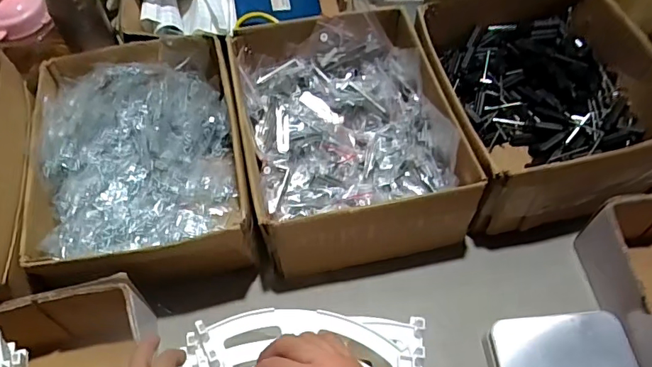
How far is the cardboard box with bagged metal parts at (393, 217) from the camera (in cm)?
62.5
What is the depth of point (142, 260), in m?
0.556
